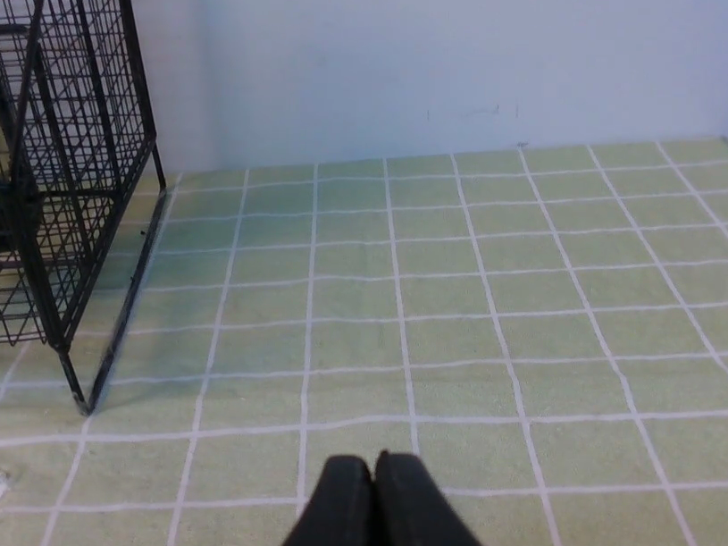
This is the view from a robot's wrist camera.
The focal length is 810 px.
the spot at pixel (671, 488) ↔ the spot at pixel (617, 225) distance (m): 0.213
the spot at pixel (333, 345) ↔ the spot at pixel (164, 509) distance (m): 0.125
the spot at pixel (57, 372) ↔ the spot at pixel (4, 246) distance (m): 0.073
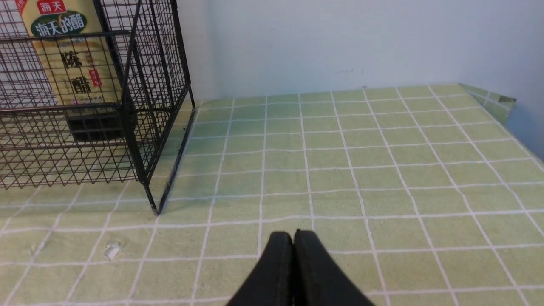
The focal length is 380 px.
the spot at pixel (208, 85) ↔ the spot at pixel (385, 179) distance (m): 0.308
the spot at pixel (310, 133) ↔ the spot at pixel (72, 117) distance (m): 0.271
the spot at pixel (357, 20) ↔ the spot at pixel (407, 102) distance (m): 0.136
